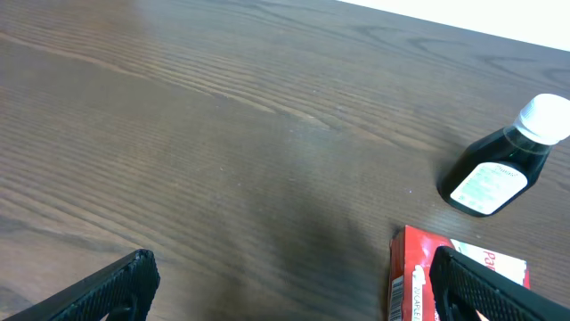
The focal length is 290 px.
**Question:** If the white cap at pixel column 543, row 120 were pushed a little toward the left edge of the frame, would it get farther from the centre?
**Answer:** no

**Question:** Would cropping away the left half of the photo leave the part of the red box at pixel column 414, row 244 in it?
**Answer:** yes

